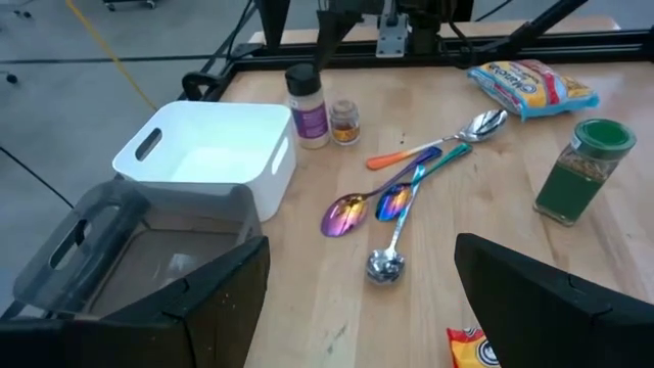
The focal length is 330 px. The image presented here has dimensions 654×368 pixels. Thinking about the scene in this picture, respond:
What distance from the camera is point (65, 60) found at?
115.17 inches

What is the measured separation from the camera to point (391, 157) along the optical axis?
448 mm

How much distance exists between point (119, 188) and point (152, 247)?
0.080 m

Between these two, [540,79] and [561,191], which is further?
[540,79]

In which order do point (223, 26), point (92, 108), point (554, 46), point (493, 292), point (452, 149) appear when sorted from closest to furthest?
1. point (493, 292)
2. point (452, 149)
3. point (554, 46)
4. point (92, 108)
5. point (223, 26)

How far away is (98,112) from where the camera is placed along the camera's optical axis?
2337 millimetres

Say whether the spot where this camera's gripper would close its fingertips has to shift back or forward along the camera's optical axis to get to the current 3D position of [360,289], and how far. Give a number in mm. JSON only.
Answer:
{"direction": "forward", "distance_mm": 223}

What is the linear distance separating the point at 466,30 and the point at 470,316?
568mm

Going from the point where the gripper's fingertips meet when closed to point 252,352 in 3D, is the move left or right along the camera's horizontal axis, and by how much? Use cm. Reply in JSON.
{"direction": "left", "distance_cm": 8.1}

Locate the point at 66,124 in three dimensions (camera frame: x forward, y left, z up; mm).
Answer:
(2291, 1839, 442)

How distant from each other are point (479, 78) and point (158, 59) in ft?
9.037

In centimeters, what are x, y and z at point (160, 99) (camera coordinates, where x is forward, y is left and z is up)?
(230.6, 118.2, 61.4)

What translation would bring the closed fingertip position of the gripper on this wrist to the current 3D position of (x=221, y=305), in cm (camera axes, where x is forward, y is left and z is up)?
(-3.8, 3.4, -0.6)

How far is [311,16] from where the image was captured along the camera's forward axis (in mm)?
2869

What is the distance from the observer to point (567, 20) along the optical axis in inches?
24.34

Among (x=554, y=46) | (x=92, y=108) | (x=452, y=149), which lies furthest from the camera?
(x=92, y=108)

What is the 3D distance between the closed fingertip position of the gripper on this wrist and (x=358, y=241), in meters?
0.266

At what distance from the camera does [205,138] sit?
1.610ft

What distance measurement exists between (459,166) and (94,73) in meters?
3.311

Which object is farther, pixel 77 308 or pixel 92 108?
pixel 92 108

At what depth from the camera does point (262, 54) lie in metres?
0.676

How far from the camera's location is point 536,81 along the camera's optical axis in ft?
1.486

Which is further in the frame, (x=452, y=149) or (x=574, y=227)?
(x=452, y=149)

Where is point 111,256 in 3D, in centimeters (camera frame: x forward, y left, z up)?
(38.6, 25.6, -8.1)

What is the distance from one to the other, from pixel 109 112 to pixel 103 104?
0.157 m

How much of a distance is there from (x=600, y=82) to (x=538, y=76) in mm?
133

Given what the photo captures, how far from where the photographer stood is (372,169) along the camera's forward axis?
441 mm
